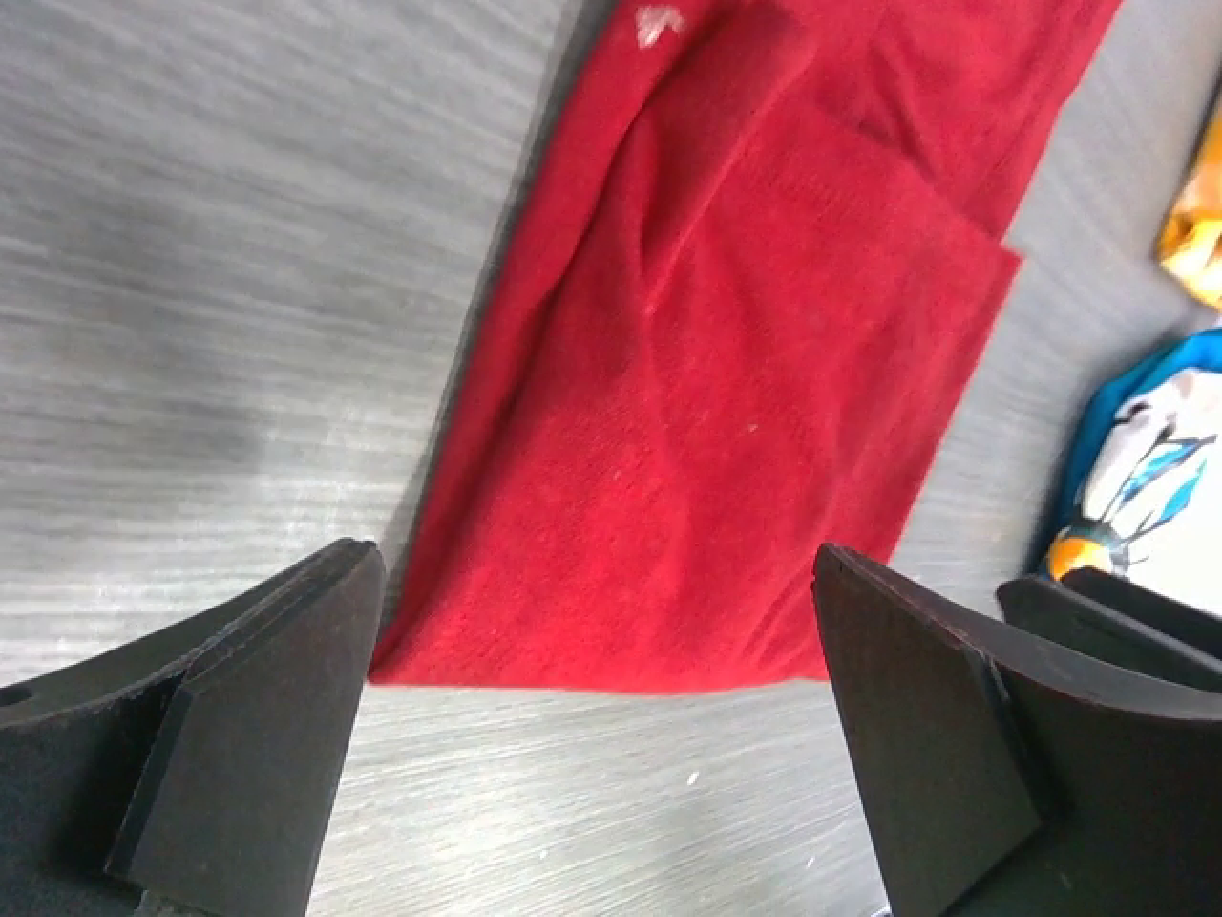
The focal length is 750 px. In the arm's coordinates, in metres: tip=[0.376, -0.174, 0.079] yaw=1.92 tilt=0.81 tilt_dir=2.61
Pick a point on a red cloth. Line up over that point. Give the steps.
Red cloth: pixel (757, 276)
Going straight down, the gripper lands at: (455, 467)
Error right in the image ≈ 0.098 m
Error up in the image ≈ 0.040 m
Image right, in the arm's axes = (cos(yaw), sin(yaw)) = (cos(1.92), sin(1.92)) = (-0.342, 0.940)
Image up, in the arm's axes = (-sin(yaw), cos(yaw)) = (-0.940, -0.342)
Move = error right × image right + error up × image up = 0.098 × (-0.342, 0.940) + 0.040 × (-0.940, -0.342) = (-0.071, 0.078) m
New position = tip + move = (0.376, -0.174) + (-0.071, 0.078) = (0.305, -0.096) m
Distance to move = √((-0.071)² + 0.078²) = 0.105 m
Lined up before the move (within 0.02 m)? 0.105 ≥ 0.02, so no
